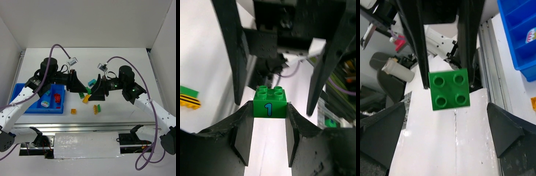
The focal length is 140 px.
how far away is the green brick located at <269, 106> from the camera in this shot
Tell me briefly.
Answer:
13.8 cm, roughly.
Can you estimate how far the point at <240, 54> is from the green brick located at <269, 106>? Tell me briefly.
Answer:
Around 6.7 cm.
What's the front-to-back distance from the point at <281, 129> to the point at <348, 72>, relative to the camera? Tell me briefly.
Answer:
357.7 cm.
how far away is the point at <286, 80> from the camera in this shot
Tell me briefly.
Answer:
Approximately 72.5 cm.
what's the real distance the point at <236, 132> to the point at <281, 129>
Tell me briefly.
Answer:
Close to 55.6 cm.
